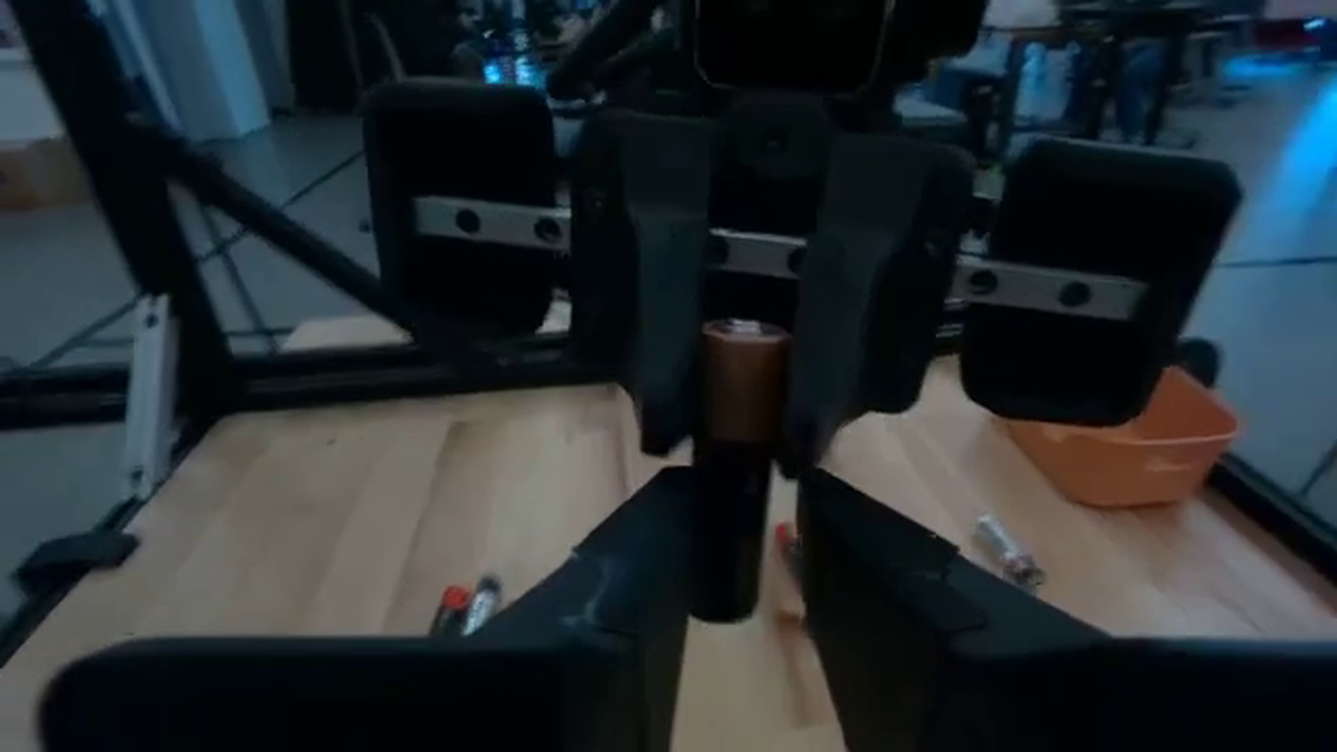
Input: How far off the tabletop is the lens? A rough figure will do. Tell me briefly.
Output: The camera is at 12 inches.
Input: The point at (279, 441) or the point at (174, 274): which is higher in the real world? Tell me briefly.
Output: The point at (174, 274) is higher.
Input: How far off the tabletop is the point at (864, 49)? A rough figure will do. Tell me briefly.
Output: Its height is 11 inches.
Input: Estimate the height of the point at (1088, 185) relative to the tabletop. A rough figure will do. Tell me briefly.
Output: Its height is 10 inches.
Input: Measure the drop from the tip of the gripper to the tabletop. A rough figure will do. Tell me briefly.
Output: The drop is 9 inches.
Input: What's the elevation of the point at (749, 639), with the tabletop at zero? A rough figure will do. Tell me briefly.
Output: Its height is 0 inches.
